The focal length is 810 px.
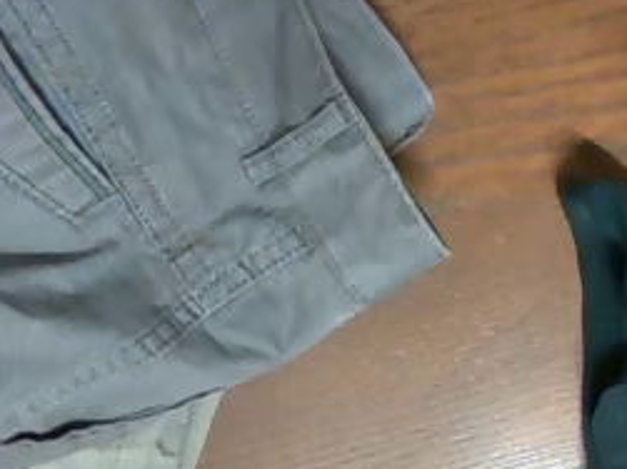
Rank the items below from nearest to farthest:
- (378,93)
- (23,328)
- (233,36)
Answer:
(23,328), (233,36), (378,93)

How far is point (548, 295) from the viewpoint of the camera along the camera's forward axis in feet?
1.143

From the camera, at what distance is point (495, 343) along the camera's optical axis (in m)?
0.351

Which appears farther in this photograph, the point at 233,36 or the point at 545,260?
the point at 545,260

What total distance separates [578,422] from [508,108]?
143mm

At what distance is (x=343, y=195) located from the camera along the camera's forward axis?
296 mm

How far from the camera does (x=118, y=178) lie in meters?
0.294

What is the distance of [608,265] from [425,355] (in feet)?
0.292

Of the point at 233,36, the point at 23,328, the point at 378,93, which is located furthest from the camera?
the point at 378,93

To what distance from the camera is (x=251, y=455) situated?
365mm

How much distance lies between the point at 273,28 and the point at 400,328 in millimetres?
138

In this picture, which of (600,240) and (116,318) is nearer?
(116,318)

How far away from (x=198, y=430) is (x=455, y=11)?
216mm

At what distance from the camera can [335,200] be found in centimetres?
29.7

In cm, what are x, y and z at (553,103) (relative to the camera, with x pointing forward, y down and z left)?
(35.0, -5.8, -10.6)

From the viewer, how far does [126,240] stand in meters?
0.297

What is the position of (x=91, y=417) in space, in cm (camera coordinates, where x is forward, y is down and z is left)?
(30.7, 6.7, 7.9)

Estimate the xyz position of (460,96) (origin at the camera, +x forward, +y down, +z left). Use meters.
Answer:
(0.356, -0.061, -0.066)

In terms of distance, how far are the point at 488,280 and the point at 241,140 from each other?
125 millimetres

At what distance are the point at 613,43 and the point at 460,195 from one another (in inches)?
3.76

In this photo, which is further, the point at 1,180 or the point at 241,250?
the point at 241,250

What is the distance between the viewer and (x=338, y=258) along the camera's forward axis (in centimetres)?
29.8

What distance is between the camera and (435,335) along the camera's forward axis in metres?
0.355
